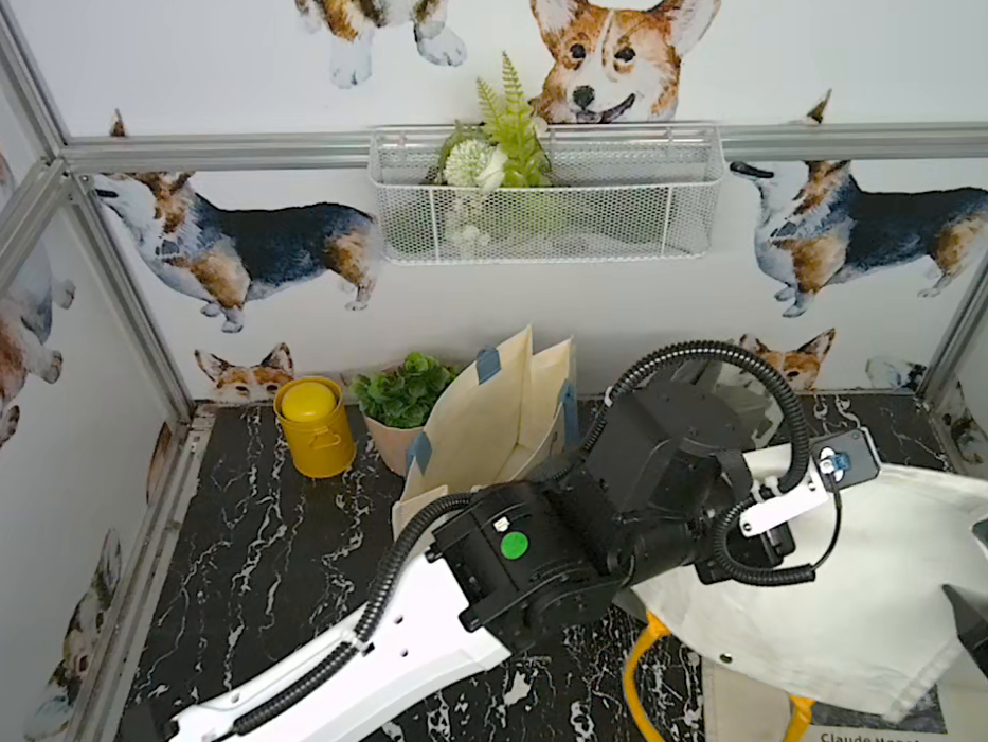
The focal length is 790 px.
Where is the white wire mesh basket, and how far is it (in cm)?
(610, 194), 86.3 cm
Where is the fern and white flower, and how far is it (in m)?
(483, 158), 0.840 m
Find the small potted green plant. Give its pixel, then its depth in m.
(396, 404), 1.045 m
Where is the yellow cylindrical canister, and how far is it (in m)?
(319, 435), 1.081 m
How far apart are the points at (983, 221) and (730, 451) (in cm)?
88.2
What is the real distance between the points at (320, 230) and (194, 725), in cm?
75.1
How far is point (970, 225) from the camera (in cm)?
106.3
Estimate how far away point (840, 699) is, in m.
0.68
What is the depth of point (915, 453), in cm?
118.3
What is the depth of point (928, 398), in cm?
126.7
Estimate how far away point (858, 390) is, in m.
1.29
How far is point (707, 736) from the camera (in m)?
0.89
